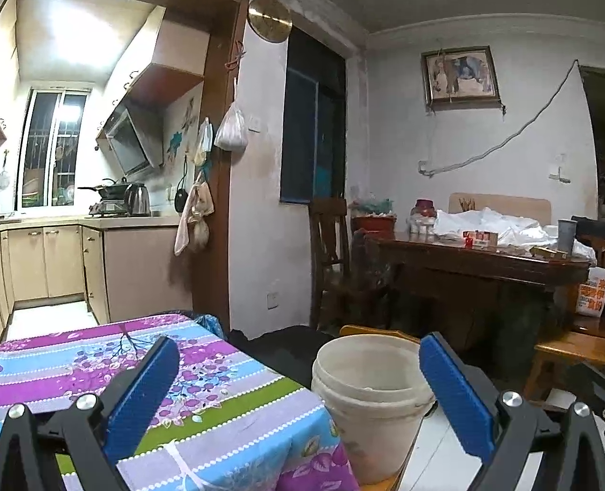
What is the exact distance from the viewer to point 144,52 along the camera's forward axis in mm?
1292

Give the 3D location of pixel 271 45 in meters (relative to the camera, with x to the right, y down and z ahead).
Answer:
(-0.183, -1.216, 1.457)

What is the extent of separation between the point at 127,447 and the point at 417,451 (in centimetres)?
112.5

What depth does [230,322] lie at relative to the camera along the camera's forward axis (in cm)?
144.3

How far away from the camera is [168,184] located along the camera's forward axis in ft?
6.011

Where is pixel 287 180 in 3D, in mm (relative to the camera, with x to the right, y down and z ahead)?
(-93, -397, 1743)

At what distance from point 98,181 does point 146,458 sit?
3.257 metres

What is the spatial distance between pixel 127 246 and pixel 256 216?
0.696 m

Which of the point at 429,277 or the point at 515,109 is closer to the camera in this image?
the point at 429,277

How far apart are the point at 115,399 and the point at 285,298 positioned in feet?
5.579

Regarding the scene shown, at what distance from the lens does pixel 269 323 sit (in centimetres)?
166.8

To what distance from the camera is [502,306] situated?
818mm

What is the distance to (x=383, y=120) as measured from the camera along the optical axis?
2.225 m

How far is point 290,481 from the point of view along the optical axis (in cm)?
35.2

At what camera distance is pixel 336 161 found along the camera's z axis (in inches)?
89.83

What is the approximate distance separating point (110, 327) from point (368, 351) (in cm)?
64.6

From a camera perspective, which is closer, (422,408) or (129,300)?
(422,408)

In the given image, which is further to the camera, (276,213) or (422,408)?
(276,213)

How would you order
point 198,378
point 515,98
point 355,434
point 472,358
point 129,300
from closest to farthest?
point 355,434 → point 198,378 → point 472,358 → point 129,300 → point 515,98

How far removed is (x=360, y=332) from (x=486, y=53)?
7.317 feet

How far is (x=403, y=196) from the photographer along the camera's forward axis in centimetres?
214.5

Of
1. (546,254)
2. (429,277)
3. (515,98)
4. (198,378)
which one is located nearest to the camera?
(198,378)

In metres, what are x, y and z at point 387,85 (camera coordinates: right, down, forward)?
(0.724, -1.379, 2.153)
